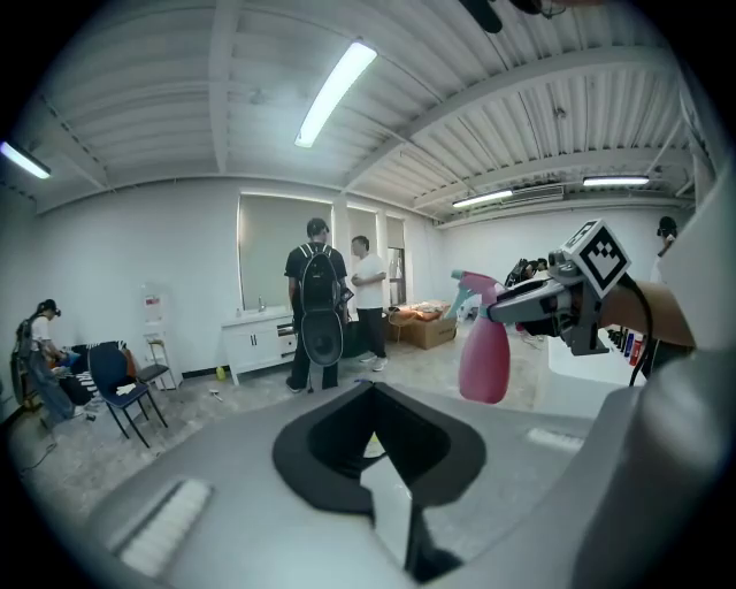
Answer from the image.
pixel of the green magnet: No green magnet visible.
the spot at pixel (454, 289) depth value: 4.4 metres.
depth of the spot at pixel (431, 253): 4.4 metres.
